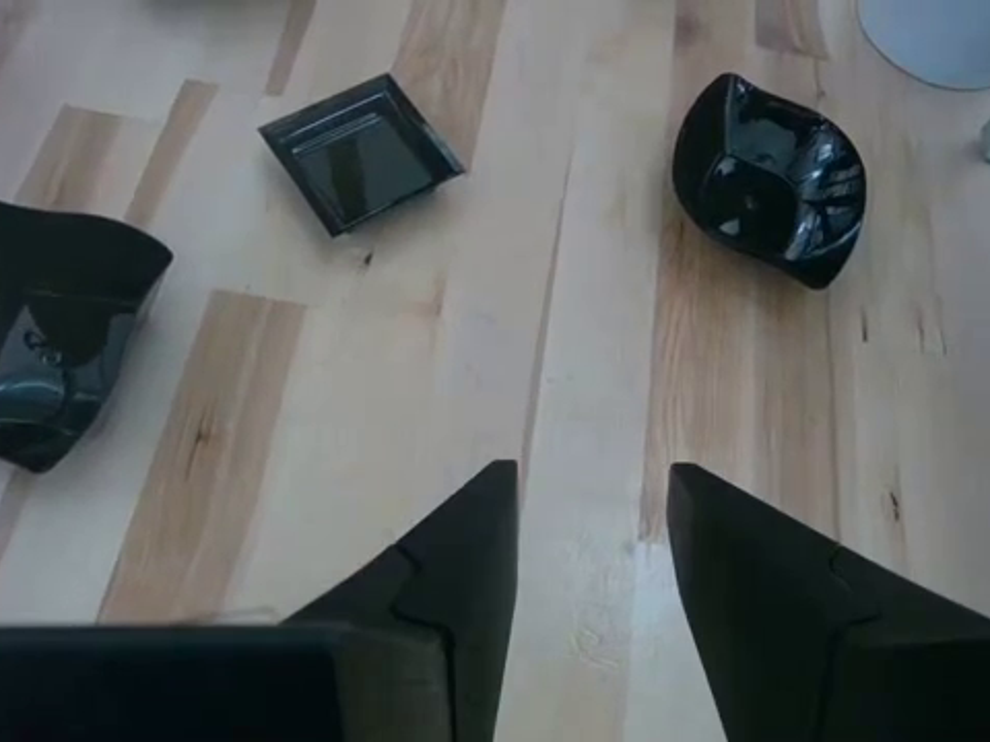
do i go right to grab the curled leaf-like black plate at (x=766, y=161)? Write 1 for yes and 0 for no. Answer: 1
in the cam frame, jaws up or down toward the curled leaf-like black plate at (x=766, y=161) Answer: up
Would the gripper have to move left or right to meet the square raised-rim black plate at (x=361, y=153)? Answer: left
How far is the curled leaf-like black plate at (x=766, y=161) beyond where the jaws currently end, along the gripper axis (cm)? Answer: approximately 21.4 cm
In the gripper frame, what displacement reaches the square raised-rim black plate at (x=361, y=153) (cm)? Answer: 8.3 cm to the left / 4.6 cm up / 20.4 cm forward
